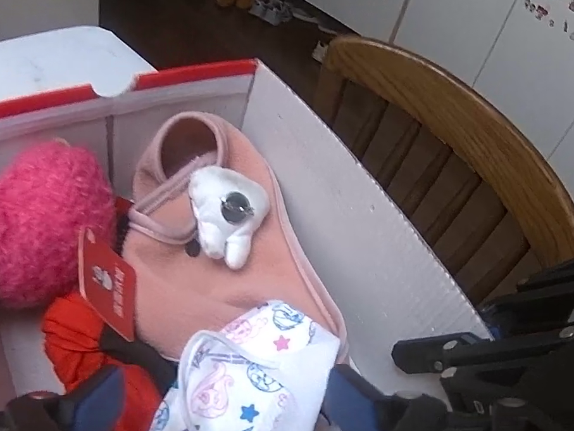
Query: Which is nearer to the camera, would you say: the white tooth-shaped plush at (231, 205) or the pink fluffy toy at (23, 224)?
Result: The pink fluffy toy
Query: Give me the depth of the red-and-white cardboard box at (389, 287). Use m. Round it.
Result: About 0.24 m
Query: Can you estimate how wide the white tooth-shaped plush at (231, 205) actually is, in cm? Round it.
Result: About 4 cm
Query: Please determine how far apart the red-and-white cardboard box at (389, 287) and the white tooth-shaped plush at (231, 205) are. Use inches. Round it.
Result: About 4 in
